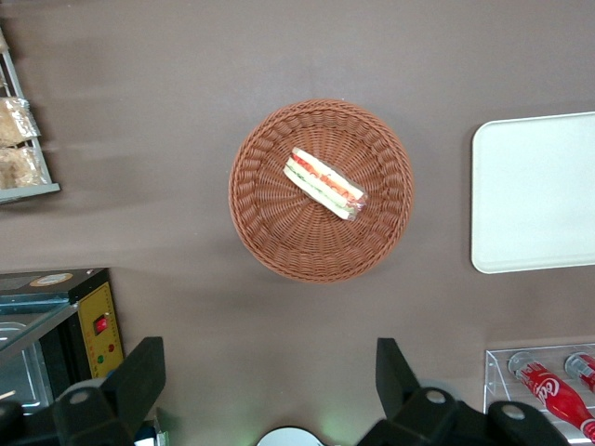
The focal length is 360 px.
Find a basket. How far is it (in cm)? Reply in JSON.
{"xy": [280, 242], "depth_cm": 63.0}
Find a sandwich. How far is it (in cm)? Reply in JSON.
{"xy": [324, 182], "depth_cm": 52.7}
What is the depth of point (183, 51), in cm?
57.8
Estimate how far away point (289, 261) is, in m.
0.620
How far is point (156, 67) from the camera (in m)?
0.583
